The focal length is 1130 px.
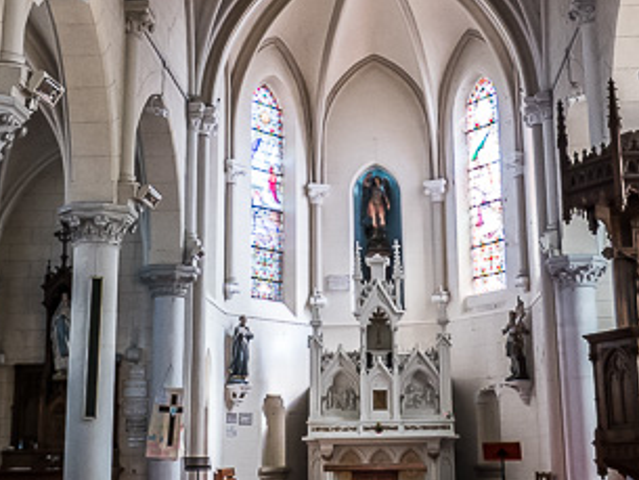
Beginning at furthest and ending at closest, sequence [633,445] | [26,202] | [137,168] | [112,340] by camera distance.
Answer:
[26,202], [137,168], [112,340], [633,445]

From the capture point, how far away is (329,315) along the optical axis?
26484mm

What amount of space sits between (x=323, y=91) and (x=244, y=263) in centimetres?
500

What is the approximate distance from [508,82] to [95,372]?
497 inches

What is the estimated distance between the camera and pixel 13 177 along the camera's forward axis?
2225 centimetres

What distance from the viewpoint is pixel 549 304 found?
18.0 meters

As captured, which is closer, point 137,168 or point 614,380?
point 614,380

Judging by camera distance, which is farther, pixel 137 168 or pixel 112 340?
pixel 137 168

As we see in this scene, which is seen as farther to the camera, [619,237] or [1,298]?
[1,298]

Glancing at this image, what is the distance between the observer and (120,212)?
1391 cm

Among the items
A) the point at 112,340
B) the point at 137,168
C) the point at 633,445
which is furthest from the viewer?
the point at 137,168

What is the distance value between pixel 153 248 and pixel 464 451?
9419mm

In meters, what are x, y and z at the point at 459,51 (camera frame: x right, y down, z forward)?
(3.30, -4.43, 26.12)

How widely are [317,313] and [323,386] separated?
257 cm

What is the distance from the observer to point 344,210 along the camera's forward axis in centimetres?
2727

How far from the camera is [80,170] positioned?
1401 centimetres

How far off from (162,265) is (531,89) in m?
6.94

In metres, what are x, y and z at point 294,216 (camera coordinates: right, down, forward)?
(-0.58, -0.56, 26.62)

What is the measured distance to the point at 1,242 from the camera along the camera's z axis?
889 inches

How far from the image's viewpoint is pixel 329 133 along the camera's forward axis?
90.7 feet

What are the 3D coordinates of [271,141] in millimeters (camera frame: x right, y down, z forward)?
(-1136, -2347, 26672)

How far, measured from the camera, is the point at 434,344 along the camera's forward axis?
24.3 metres

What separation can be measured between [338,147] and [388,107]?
1.59 m
